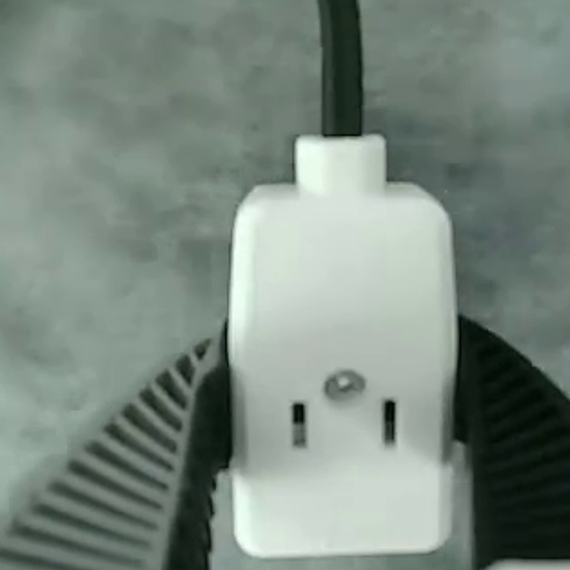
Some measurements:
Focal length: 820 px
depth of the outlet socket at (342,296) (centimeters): 10.9
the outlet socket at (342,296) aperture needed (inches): 1.2
